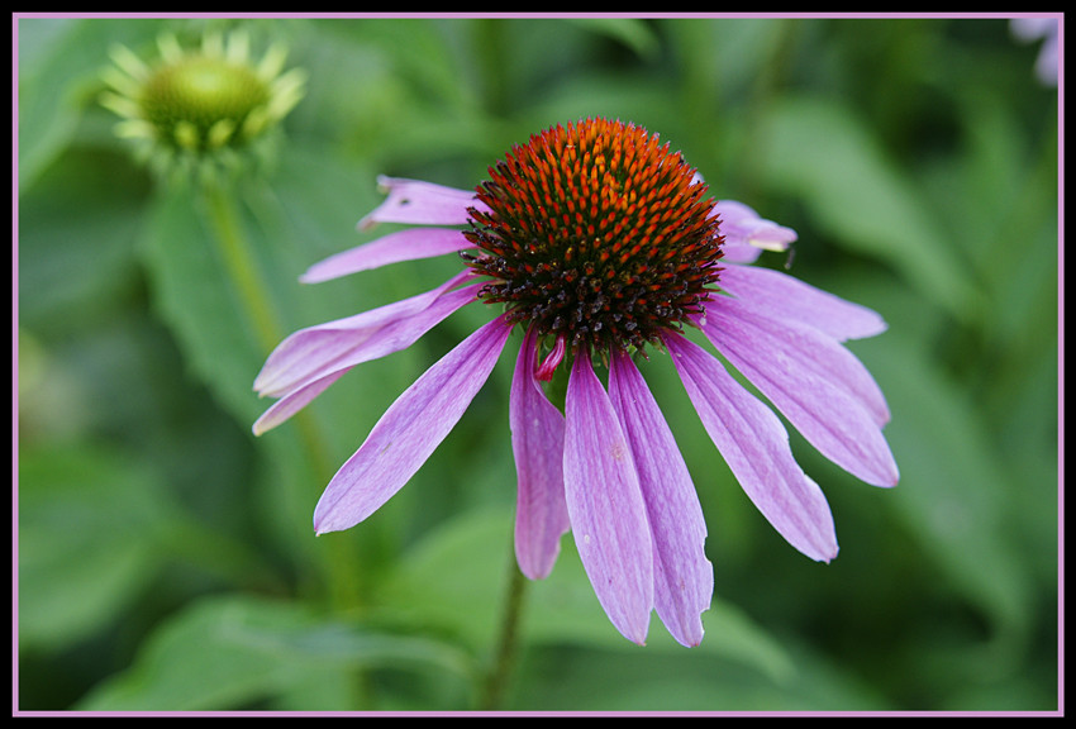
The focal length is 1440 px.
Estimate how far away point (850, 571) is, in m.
0.345
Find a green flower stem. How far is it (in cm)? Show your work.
Pixel: (272, 337)
Edges: (215, 181), (356, 606)
Size in pixels = sqrt((356 - 215)^2 + (606 - 181)^2) = 448 px
Actual size ≈ 7.6 cm
Distance = focal length * actual size / size in pixels = 1440 * 7.6 / 448 = 24.4 cm
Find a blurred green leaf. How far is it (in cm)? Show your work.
Pixel: (257, 656)
Edges: (82, 701), (458, 652)
Size in pixels = sqrt((458 - 82)^2 + (701 - 652)^2) = 379 px
Actual size ≈ 6.6 cm
Distance = focal length * actual size / size in pixels = 1440 * 6.6 / 379 = 25.1 cm
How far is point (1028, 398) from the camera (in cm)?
35.5
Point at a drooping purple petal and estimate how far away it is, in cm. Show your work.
Pixel: (665, 506)
Edges: (627, 355), (698, 643)
Size in pixels = sqrt((698 - 627)^2 + (643 - 355)^2) = 297 px
Actual size ≈ 3.9 cm
Distance = focal length * actual size / size in pixels = 1440 * 3.9 / 297 = 18.9 cm
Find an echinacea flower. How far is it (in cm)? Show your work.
Pixel: (604, 306)
Edges: (310, 271), (888, 453)
Size in pixels = sqrt((888 - 310)^2 + (453 - 271)^2) = 606 px
Actual size ≈ 8.4 cm
Distance = focal length * actual size / size in pixels = 1440 * 8.4 / 606 = 20.0 cm
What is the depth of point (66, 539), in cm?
32.4
